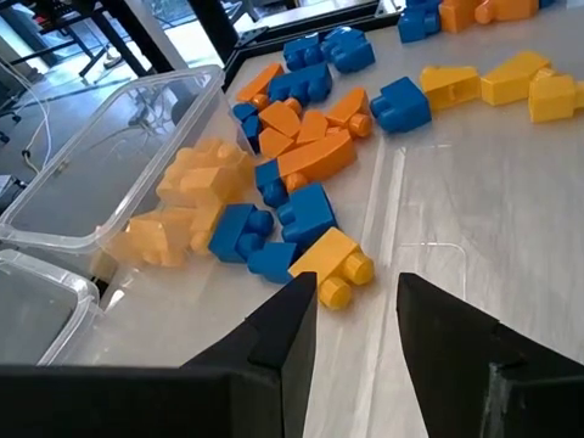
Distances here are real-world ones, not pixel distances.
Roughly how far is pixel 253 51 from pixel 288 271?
0.554 m

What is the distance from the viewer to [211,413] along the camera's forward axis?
3.6 cm

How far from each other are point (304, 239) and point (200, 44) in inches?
114.12

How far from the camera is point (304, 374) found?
0.278 ft

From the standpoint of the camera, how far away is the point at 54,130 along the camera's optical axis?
3452 mm

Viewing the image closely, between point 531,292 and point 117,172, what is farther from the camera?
point 117,172

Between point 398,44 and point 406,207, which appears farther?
point 398,44

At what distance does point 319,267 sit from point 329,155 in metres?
0.156

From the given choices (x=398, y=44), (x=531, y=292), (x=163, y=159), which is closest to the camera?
(x=531, y=292)

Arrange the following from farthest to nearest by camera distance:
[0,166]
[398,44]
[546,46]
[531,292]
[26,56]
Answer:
1. [26,56]
2. [0,166]
3. [398,44]
4. [546,46]
5. [531,292]

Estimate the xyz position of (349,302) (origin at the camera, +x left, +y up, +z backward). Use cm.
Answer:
(-5.4, -7.8, -36.5)

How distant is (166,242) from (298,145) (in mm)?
198

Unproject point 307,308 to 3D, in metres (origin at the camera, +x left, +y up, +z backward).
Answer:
(-0.003, -0.019, -0.083)

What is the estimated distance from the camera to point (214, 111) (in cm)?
45.3

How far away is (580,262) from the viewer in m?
0.302

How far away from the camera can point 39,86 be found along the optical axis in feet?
13.886

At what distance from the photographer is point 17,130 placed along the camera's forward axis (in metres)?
3.797

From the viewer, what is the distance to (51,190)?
1.495 ft

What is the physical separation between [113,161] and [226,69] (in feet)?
1.112

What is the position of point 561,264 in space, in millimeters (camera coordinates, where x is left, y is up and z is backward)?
(-219, -37, -308)

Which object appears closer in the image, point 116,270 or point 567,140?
point 567,140

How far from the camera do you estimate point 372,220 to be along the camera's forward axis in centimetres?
41.3

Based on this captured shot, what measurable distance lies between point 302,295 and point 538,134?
0.411 m
